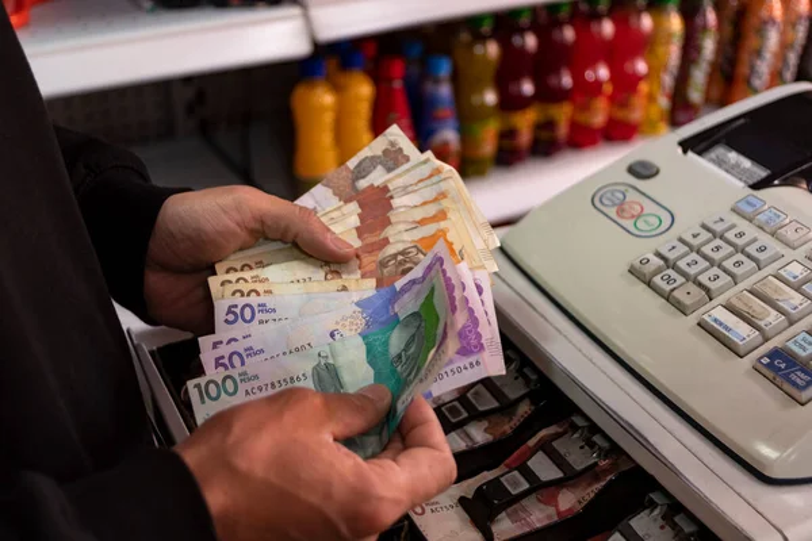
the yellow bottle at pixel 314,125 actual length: 0.5 ft
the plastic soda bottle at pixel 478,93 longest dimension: 0.6 ft
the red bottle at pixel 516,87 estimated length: 0.6 ft
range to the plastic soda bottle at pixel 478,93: 5.4 ft
